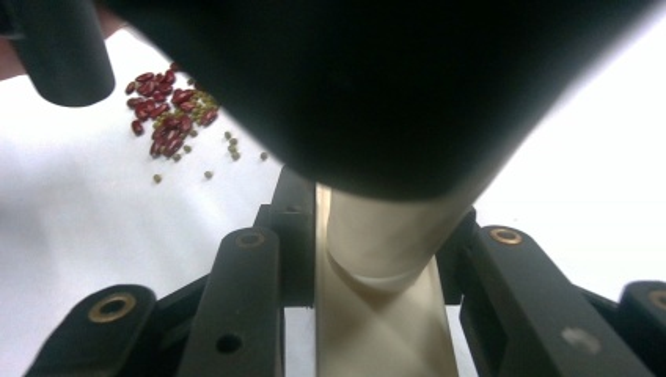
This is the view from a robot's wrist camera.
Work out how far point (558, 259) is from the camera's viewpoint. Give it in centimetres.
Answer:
14.2 cm
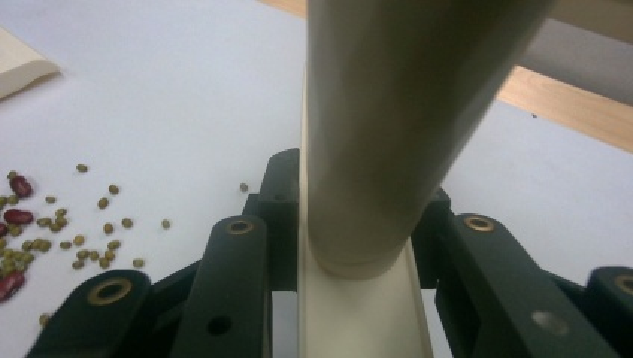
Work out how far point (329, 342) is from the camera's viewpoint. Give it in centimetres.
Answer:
6.8 cm
